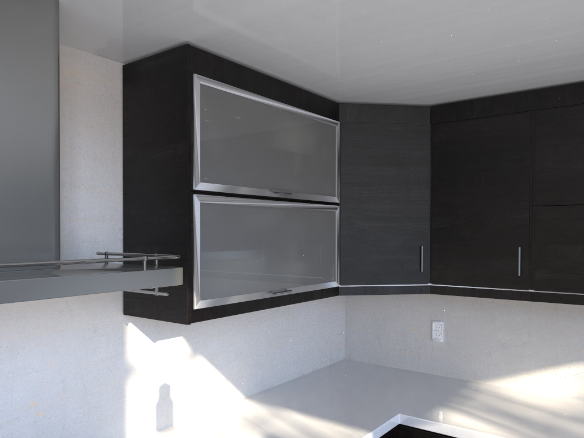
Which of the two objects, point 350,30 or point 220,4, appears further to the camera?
point 350,30

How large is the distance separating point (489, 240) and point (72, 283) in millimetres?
1785

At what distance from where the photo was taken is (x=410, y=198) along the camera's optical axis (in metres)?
2.42

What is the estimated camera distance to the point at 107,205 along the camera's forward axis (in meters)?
1.80

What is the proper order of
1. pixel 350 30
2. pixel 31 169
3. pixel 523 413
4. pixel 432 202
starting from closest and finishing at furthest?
pixel 31 169
pixel 350 30
pixel 523 413
pixel 432 202

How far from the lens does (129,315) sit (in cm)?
181

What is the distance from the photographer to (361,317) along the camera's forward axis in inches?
119

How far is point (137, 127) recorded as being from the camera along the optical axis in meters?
1.79

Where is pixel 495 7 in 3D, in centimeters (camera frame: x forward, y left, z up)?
(140, -56, 61)

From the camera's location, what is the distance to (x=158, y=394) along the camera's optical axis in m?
1.97

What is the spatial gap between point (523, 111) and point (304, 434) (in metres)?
1.63

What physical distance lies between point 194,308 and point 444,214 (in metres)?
1.32

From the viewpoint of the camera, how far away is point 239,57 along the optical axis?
5.89 ft

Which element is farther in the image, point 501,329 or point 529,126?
point 501,329

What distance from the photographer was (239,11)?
1.43 meters

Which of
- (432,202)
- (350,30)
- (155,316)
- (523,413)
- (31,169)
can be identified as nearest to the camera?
(31,169)

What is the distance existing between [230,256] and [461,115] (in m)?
1.31

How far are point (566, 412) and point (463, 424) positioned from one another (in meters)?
0.50

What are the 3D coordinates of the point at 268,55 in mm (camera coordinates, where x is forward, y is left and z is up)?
(1772, 83, 602)

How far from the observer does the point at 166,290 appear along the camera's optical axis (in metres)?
1.69

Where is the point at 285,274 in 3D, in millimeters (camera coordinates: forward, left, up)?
(2038, 26, -190)

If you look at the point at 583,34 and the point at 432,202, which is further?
the point at 432,202

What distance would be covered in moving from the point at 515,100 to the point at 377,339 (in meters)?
1.50
